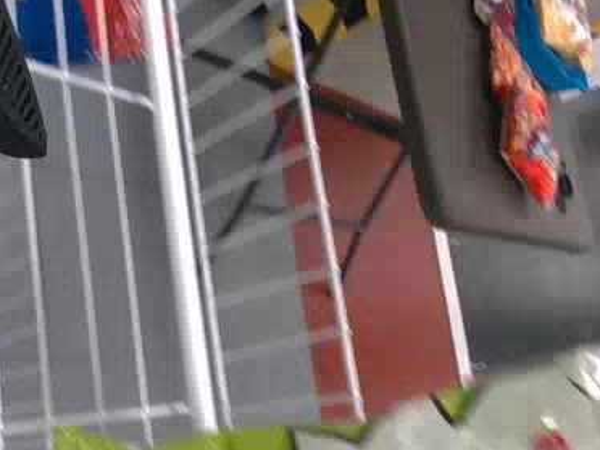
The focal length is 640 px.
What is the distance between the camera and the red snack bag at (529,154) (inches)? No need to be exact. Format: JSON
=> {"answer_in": 44}
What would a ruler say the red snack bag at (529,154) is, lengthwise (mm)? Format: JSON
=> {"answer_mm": 215}
